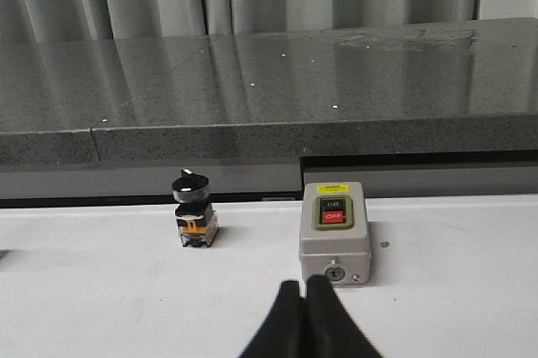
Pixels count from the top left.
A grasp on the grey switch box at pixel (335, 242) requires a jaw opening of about 5.5 centimeters.
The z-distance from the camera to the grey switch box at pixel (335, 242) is 37.4 centimeters.
